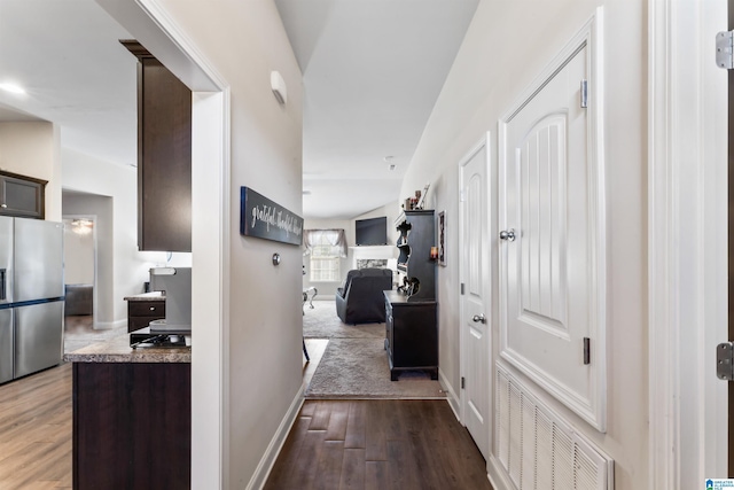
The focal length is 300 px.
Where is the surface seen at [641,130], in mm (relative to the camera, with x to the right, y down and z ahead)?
(721, -301, 796)

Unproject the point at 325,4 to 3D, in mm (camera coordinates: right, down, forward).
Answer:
(-277, -1594, 2006)

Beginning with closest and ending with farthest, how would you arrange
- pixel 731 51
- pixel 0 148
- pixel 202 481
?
pixel 731 51 < pixel 202 481 < pixel 0 148

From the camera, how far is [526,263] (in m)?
1.35

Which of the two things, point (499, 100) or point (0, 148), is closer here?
point (499, 100)

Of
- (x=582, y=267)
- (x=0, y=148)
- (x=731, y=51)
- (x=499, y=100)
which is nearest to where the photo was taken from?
(x=731, y=51)

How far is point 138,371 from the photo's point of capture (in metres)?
1.39

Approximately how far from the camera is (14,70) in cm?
257

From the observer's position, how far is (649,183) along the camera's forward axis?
76cm

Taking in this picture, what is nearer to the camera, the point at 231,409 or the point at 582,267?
the point at 582,267

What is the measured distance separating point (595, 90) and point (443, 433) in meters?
2.29

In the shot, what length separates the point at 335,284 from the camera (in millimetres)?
9711

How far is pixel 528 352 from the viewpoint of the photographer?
1.33 metres

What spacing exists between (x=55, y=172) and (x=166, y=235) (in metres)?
3.69

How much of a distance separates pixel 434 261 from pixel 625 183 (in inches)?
94.7

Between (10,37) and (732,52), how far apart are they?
3788 mm

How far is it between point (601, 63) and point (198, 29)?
54.6 inches

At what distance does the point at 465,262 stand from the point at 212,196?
5.79 feet

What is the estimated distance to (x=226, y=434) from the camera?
4.32ft

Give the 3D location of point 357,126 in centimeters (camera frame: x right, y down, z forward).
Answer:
(-12, -150, 384)

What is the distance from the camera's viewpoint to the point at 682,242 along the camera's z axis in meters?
0.71

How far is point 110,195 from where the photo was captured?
5168 mm

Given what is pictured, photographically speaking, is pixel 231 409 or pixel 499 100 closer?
pixel 231 409
